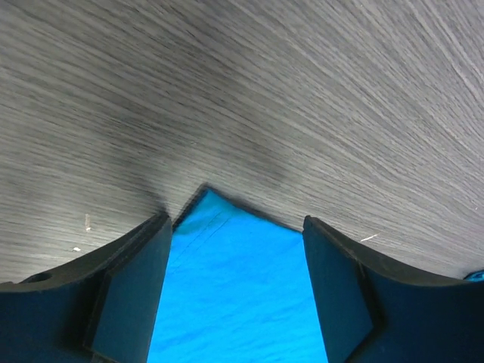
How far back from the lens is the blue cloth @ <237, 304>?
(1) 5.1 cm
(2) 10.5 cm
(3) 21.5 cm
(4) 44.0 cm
3
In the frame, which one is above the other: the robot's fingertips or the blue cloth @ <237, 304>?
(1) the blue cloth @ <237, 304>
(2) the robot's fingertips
2
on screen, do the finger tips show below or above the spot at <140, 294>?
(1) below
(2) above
2
